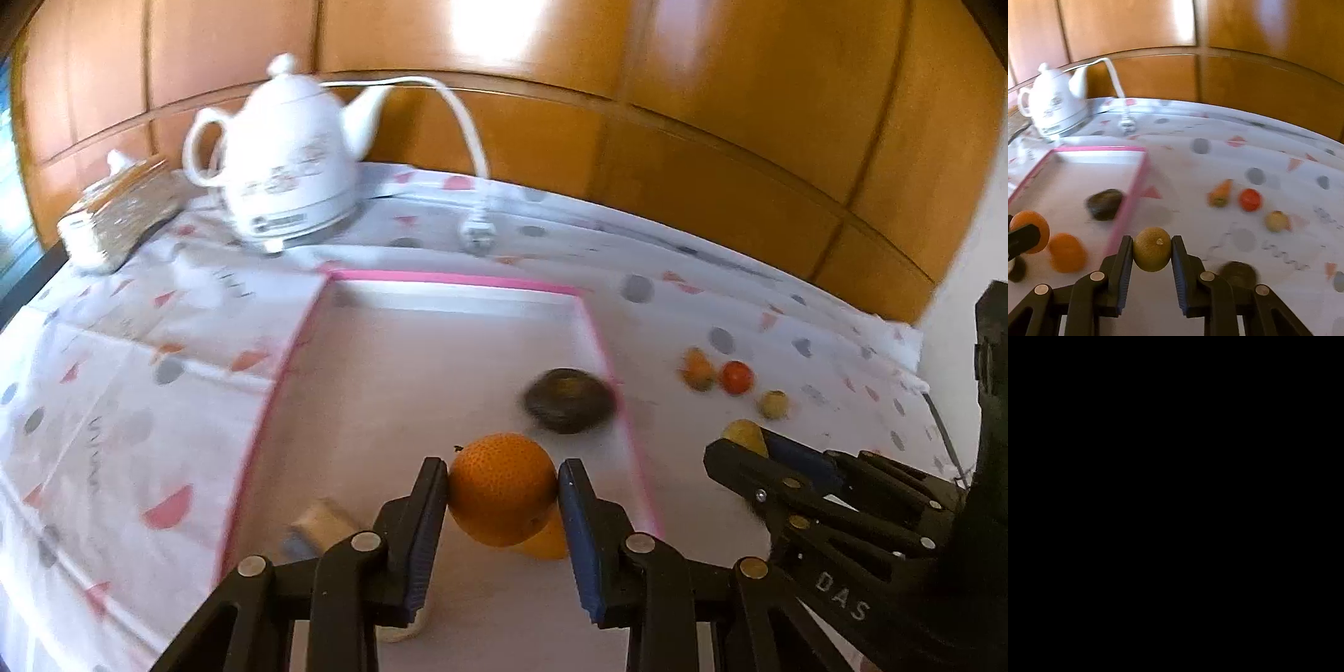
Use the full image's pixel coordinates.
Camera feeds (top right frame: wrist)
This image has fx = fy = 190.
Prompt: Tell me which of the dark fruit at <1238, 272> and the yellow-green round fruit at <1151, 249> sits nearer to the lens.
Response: The yellow-green round fruit.

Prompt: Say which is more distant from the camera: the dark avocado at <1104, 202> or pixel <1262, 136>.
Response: Pixel <1262, 136>.

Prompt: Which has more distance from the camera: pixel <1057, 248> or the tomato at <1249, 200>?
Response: The tomato at <1249, 200>.

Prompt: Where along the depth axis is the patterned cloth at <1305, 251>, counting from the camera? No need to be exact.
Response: 169 millimeters.

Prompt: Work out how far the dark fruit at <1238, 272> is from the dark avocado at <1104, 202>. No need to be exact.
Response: 152 millimeters.

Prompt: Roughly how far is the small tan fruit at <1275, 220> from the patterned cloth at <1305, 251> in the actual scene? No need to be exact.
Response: 61 millimeters.

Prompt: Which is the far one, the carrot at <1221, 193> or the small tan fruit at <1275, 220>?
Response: The carrot.

